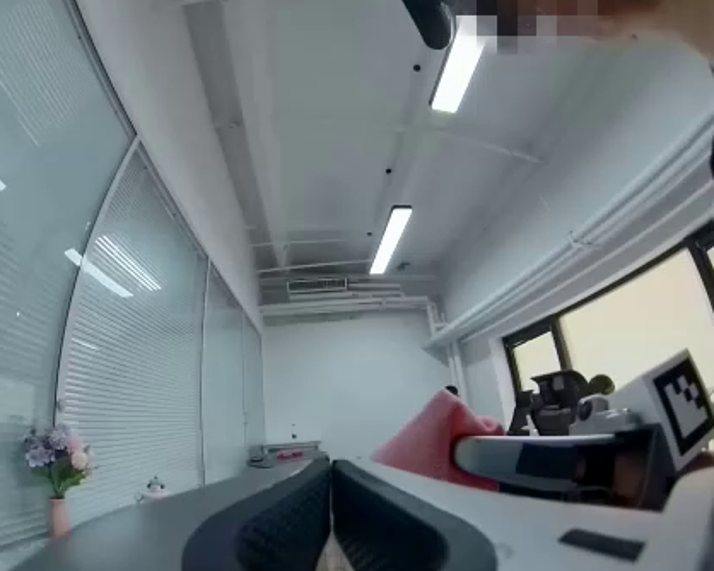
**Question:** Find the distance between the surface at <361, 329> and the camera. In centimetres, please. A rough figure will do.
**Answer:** 426

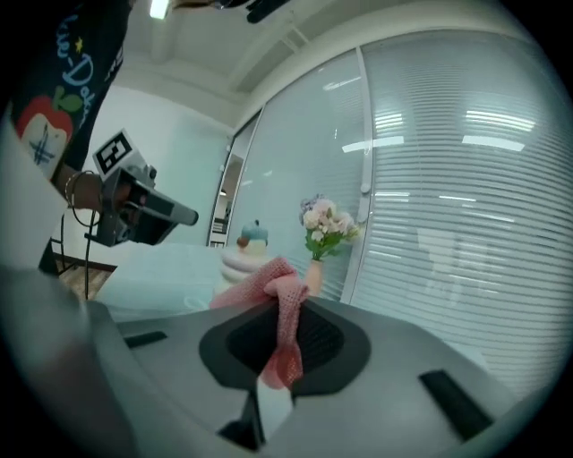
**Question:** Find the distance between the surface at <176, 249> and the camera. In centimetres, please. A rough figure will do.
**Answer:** 56

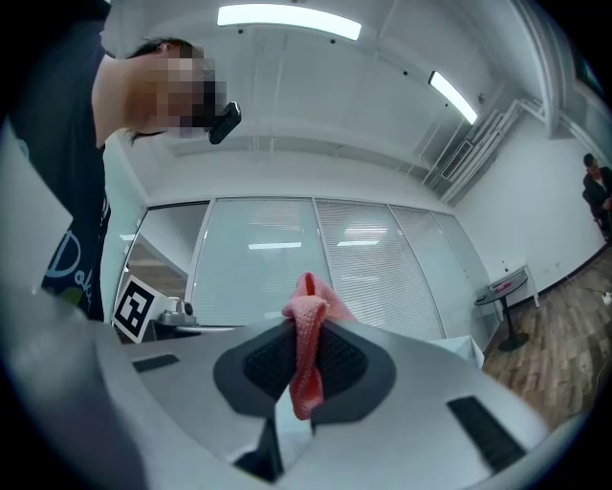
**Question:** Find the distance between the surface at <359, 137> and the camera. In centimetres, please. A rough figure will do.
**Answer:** 196

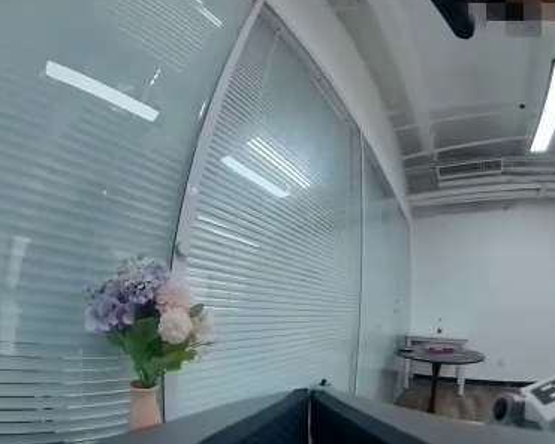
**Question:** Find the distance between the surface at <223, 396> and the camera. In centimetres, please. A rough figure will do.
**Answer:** 46

